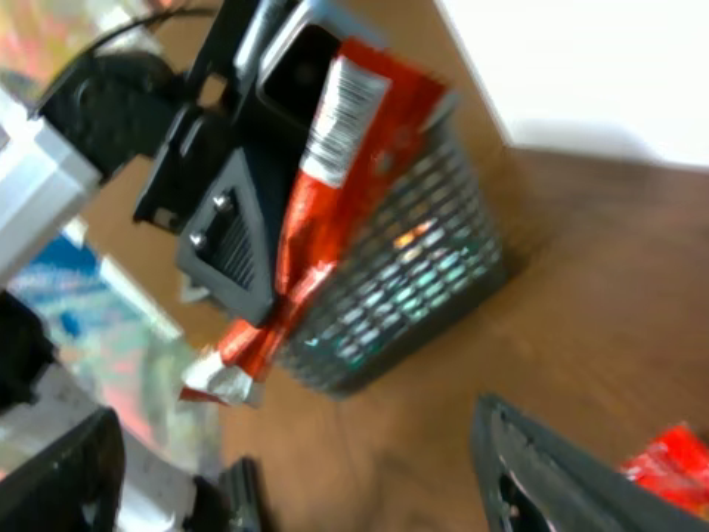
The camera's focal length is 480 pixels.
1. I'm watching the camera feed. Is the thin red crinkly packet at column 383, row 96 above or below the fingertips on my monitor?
above
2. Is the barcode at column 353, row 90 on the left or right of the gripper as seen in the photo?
right
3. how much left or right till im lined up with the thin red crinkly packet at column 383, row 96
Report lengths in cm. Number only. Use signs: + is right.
2.6
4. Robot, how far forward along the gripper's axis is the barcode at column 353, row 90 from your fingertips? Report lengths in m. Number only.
0.063
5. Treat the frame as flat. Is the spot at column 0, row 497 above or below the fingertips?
below
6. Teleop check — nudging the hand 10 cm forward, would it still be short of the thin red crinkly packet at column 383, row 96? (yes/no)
no
